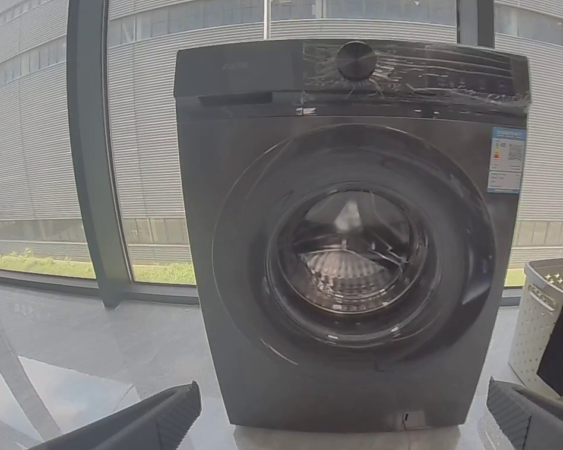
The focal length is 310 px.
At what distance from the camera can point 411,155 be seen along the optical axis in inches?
17.59

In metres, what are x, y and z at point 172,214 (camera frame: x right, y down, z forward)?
(-0.464, -0.047, 1.303)

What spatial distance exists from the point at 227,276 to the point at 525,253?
4.088 feet

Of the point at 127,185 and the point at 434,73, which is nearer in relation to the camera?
the point at 434,73

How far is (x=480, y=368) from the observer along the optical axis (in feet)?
1.75

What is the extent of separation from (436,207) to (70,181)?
5.133 ft

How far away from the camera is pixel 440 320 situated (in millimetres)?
521

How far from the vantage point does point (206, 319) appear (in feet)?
1.99

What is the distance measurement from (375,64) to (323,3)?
781 millimetres

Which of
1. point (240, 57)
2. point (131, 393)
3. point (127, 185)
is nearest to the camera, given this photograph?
point (240, 57)

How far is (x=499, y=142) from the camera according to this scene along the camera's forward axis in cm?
41.0

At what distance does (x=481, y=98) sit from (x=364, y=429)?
2.416ft

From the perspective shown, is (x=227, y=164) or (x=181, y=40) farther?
(x=181, y=40)

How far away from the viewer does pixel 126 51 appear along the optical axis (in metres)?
1.14

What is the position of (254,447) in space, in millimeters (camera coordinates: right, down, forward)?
(-83, 531, 646)

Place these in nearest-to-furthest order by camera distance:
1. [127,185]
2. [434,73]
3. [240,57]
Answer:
[434,73]
[240,57]
[127,185]

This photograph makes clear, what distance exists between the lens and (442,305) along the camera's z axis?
512mm

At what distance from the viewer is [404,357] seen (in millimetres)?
554

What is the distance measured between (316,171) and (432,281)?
286 mm

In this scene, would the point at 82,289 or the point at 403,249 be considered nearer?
the point at 403,249

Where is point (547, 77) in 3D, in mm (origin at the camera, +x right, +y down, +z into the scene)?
(1004, -595, 853)

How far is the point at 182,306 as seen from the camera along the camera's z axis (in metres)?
1.33

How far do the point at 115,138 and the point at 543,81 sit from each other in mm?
1764
